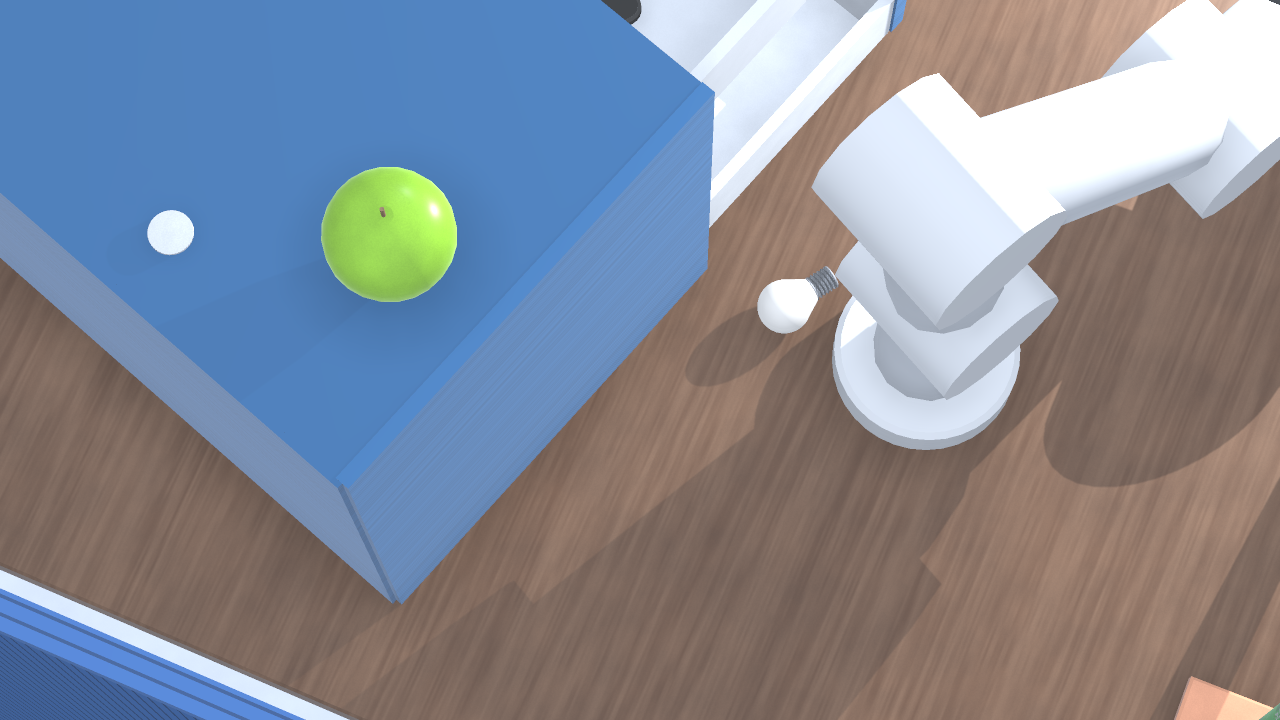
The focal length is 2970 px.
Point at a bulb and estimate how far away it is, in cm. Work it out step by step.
Pixel: (793, 300)
Endpoints: (765, 325), (823, 267)
Size in the image = sqrt((823 - 765)^2 + (325 - 267)^2) = 82 px
Physical size ≈ 5.7 cm
Distance from the camera = focal length * physical size / size in the image = 2970 * 5.7 / 82 = 206.5 cm
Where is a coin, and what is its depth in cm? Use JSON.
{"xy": [170, 232], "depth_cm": 164.2}
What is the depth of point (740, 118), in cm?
200.0
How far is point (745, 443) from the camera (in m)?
1.953
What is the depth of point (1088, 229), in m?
1.990
